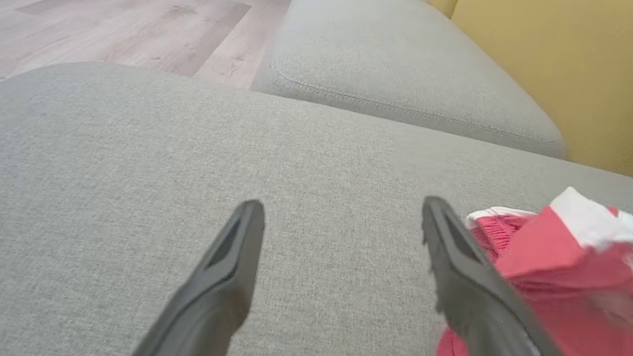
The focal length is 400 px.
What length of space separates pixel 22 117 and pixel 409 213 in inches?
12.64

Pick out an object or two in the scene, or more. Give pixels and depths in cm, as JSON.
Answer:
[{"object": "garment", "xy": [579, 324], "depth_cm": 18.8}]

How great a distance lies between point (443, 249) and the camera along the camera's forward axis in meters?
0.085

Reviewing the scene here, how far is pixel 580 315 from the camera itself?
18.8cm

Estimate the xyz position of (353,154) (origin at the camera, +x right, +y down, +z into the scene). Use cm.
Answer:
(3.5, -2.1, 37.0)

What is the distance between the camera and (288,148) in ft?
1.173

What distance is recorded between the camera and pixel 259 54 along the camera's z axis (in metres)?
1.663

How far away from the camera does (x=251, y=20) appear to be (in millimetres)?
2041

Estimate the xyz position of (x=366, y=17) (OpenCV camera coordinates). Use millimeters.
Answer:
(117, -378, 937)

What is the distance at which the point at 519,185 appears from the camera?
15.22 inches

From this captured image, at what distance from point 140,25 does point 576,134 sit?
5.234ft

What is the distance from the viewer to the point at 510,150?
0.477 meters

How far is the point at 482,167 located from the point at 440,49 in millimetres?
513

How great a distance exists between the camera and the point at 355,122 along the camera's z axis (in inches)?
18.05

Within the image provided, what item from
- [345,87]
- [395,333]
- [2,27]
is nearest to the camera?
[395,333]

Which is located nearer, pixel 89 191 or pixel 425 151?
pixel 89 191

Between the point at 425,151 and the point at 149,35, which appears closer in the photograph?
the point at 425,151

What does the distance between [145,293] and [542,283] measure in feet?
0.644
